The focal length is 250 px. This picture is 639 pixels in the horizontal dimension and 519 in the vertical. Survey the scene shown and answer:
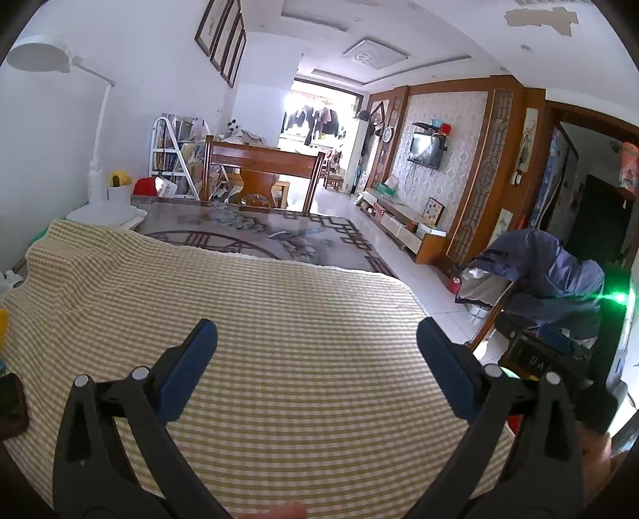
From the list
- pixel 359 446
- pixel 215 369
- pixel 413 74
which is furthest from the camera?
pixel 413 74

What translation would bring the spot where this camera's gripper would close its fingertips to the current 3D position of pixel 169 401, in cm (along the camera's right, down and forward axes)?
(-5.0, 1.6, -7.0)

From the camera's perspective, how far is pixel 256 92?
298.4 centimetres

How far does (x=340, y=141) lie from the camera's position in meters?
5.047

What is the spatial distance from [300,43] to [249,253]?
3530 millimetres

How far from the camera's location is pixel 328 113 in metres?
4.771

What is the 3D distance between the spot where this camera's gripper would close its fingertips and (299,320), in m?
0.229

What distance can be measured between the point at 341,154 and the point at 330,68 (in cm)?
195.8

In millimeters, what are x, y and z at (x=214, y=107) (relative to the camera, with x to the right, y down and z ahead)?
(-1044, -1442, 2020)

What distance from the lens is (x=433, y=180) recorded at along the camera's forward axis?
9.528ft

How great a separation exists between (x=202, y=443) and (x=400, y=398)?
22.9cm

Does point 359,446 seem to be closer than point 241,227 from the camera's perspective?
Yes

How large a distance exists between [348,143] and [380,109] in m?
1.028

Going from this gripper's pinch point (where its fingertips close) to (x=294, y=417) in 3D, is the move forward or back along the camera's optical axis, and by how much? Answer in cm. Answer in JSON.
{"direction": "forward", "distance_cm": 7.8}

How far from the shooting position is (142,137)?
31.51 inches

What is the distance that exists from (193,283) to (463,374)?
1.264ft

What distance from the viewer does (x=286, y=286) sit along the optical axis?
1.375 ft

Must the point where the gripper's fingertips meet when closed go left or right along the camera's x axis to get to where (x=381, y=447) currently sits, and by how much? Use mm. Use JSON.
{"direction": "right", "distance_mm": 66}

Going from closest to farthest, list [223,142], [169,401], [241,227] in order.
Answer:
[169,401] → [241,227] → [223,142]

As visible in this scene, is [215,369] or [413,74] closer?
[215,369]

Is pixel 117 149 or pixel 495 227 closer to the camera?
pixel 117 149

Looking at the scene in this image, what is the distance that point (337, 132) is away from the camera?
4955 millimetres

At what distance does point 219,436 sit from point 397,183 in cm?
398.9

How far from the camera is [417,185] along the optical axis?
10.641 feet

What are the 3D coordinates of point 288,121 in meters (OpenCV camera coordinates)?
(-0.627, -2.733, 4.688)

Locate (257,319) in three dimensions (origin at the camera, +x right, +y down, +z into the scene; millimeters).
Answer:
(-85, 96, 330)

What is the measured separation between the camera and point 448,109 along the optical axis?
8.344ft
